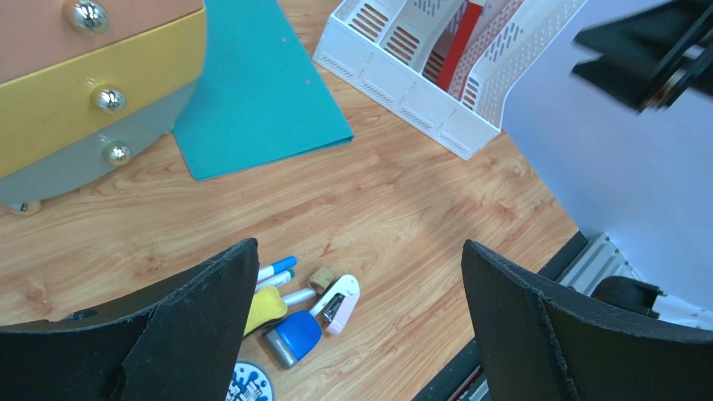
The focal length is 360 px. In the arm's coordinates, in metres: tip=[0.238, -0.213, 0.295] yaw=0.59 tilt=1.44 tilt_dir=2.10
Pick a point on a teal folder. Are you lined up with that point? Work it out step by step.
Teal folder: at (260, 116)
Going straight down, the gripper lands at: (246, 354)
Gap right in the image: about -0.037 m (measured parallel to the ground, though from here the point appears right of the landing spot)
Gap up in the image: about 0.305 m
Image right, in the arm's axes = (cos(yaw), sin(yaw)) = (cos(0.59), sin(0.59)) = (0.831, 0.556)
Image up, in the arm's axes = (-sin(yaw), cos(yaw)) = (-0.556, 0.831)
Move = gap right * image right + gap up * image up = -0.037 * (0.831, 0.556) + 0.305 * (-0.556, 0.831) = (-0.200, 0.233) m
Target = tip + move = (0.238, -0.213) + (-0.200, 0.233) = (0.038, 0.020) m
Distance to move = sqrt((-0.200)^2 + 0.233^2) = 0.307 m
Lined up (within 0.02 m)? 0.307 >= 0.02, so no
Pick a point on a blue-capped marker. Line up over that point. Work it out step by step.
Blue-capped marker: at (288, 262)
Going straight down, the gripper lands at: (246, 354)
Gap right in the image: about 0.028 m
Gap up in the image: about 0.101 m
Image right, in the arm's axes = (cos(yaw), sin(yaw)) = (cos(0.59), sin(0.59)) = (0.831, 0.556)
Image up, in the arm's axes = (-sin(yaw), cos(yaw)) = (-0.556, 0.831)
Move = gap right * image right + gap up * image up = 0.028 * (0.831, 0.556) + 0.101 * (-0.556, 0.831) = (-0.033, 0.099) m
Target = tip + move = (0.238, -0.213) + (-0.033, 0.099) = (0.205, -0.114) m
Distance to move = sqrt((-0.033)^2 + 0.099^2) = 0.104 m
Already lined up (within 0.02 m)? 0.104 >= 0.02, so no
